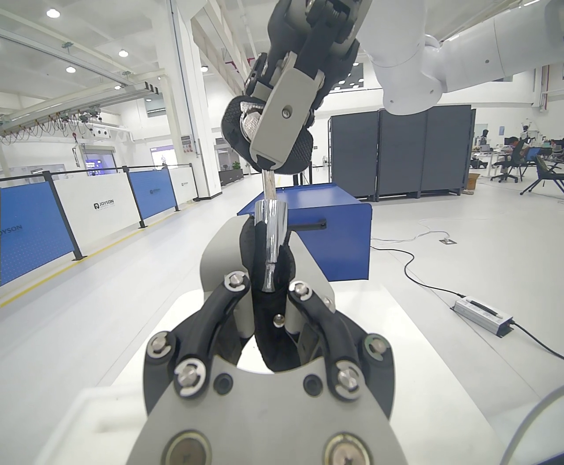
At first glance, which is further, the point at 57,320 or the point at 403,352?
the point at 57,320

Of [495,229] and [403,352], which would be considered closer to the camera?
[403,352]

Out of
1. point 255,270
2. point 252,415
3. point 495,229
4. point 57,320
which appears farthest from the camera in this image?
point 495,229

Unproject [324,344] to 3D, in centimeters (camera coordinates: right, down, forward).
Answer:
(1.8, 3.6, 6.9)

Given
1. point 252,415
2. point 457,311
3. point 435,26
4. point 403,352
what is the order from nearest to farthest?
point 252,415 → point 403,352 → point 457,311 → point 435,26

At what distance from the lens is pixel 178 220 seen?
14.402 feet

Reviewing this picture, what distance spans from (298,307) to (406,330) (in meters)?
0.458

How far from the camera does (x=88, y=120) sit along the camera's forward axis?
5372mm

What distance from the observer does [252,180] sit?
7762mm

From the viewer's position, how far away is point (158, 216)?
192.57 inches

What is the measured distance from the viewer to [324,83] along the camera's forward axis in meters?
0.114

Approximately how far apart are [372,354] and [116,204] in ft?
14.621

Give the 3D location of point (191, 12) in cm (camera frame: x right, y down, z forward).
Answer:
(-166.5, -472.4, 408.6)

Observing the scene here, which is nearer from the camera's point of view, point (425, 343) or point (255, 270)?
point (255, 270)

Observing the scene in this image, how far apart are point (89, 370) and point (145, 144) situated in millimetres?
6824

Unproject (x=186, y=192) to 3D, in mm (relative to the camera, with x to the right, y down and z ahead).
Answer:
(-2325, -1231, 5853)

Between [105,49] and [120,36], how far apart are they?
567 mm

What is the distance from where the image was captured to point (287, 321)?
0.093 meters

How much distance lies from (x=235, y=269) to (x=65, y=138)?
7584mm

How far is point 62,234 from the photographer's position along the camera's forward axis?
2606 millimetres

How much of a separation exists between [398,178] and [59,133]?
319.22 inches

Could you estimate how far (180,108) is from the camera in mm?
4988

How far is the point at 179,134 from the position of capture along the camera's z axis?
5351 millimetres
